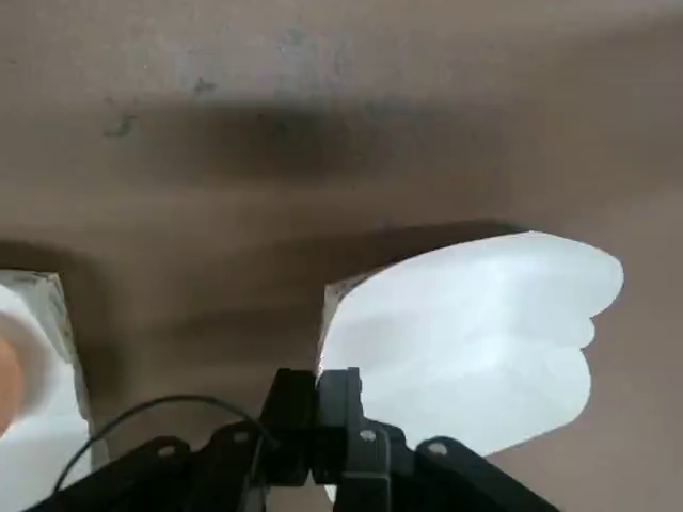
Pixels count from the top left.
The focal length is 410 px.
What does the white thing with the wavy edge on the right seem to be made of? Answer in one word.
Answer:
Cardboard
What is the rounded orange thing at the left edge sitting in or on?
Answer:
The rounded orange thing is in or on a white, papery-looking item at the left edge.
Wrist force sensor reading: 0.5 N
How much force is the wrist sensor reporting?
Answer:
The wrist sensor is reporting a force of 0.5 N.
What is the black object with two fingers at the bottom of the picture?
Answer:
It is the robot's gripper.
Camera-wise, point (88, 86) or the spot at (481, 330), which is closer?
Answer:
point (88, 86)
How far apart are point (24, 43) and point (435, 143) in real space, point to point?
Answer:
158 millimeters
